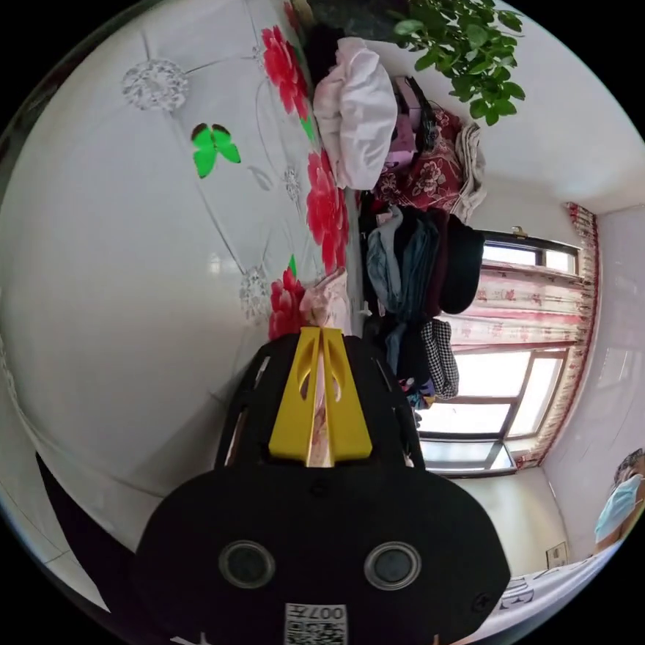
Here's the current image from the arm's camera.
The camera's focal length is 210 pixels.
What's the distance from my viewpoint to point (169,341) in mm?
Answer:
around 71 mm
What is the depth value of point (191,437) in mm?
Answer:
around 75 mm
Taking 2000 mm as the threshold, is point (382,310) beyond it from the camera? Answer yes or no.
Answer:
no
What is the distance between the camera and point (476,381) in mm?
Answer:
around 1745 mm
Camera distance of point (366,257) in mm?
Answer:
around 555 mm
